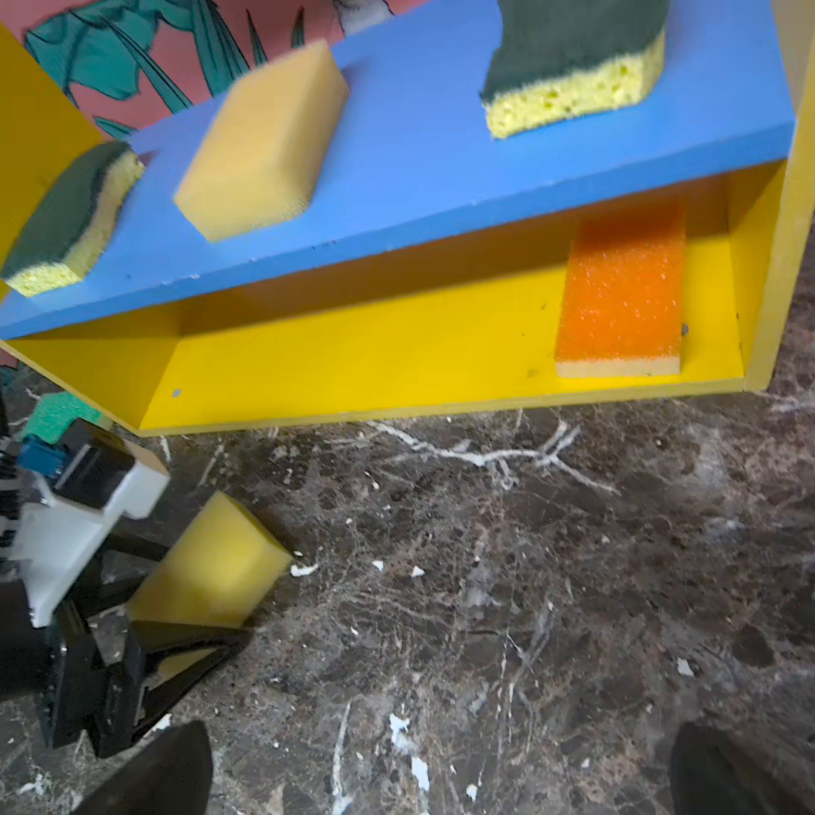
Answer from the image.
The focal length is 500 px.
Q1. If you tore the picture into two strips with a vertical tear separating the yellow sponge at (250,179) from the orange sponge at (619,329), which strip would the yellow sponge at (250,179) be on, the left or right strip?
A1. left

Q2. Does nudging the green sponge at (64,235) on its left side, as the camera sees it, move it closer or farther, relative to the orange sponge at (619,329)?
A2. closer

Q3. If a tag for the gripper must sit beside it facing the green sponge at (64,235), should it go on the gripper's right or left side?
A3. left

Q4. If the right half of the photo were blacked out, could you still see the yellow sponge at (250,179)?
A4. yes

